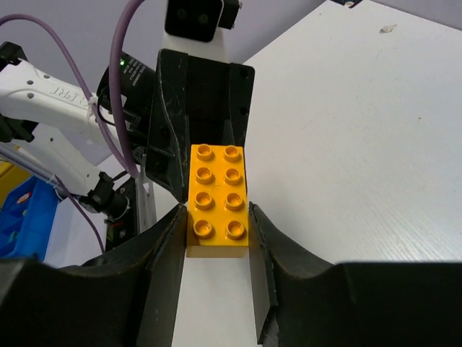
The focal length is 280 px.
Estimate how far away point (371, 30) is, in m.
0.618
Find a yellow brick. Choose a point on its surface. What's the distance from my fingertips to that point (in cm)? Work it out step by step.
Where the fingertips would meet: pixel (219, 209), depth ~ 14.9 cm
Yellow brick: pixel (217, 218), depth ~ 14.2 cm
Forward = object depth - fingertip depth = 14.2 - 14.9 = -0.7 cm
Right of the fingertips ~ -0.1 cm
Down from the fingertips ~ 0.4 cm
Distance = sqrt(forward**2 + right**2 + down**2) = sqrt((-0.7)**2 + (-0.1)**2 + 0.4**2) = 0.8 cm
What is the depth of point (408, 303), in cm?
3.1
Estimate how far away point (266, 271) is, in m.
0.077
